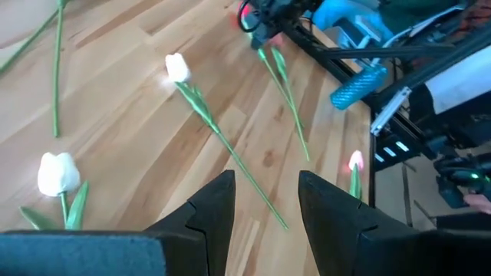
**Question:** In order to align with the green leaf seen at [41, 222], should the arm translate left or right?
**Answer:** Left, judging by the image.

**Question:** Exercise: find the lateral displacement from the fingertips to the stem seen at [14, 57]. No need to be exact.
**Answer:** Best guess: 294 mm left.

**Question:** Project the fingertip-to-stem seen at [14, 57] vector onto the approach axis: how long is it? No need to be exact.
**Answer:** About 217 mm.

**Question:** Robot self-check: advance 67 mm in gripper direction; still short of the green leaf seen at [41, 222]?
**Answer:** Yes

**Question:** which way in the cam pic up or down so the jaws face the green leaf seen at [41, 222]
**Answer:** Down, in the camera frame.

